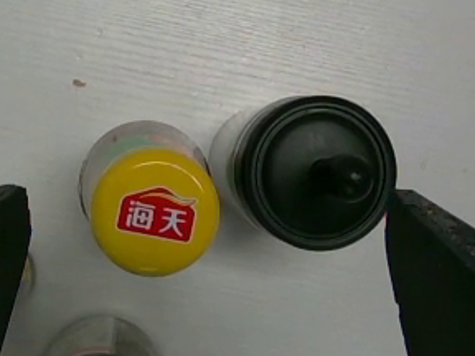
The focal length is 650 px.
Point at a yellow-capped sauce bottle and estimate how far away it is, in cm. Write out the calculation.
Position in the image: (145, 188)
Endpoints: (87, 219), (210, 178)
Size in pixels = sqrt((210 - 87)^2 + (219 - 178)^2) = 130 px
True size ≈ 3.2 cm
Depth = focal length * true size / size in pixels = 650 * 3.2 / 130 = 16.0 cm
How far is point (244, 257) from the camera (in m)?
0.354
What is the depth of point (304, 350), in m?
0.357
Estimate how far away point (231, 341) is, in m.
0.352
